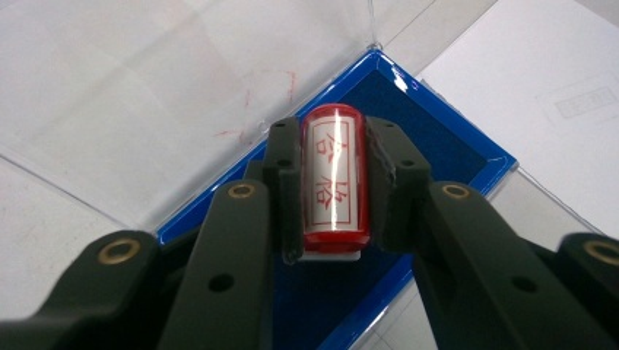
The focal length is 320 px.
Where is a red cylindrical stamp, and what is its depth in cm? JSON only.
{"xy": [333, 123], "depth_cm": 10.8}
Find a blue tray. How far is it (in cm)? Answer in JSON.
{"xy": [333, 295], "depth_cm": 12.0}
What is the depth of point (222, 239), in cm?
6.4
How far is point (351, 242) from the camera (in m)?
0.099
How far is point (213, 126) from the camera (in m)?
0.160
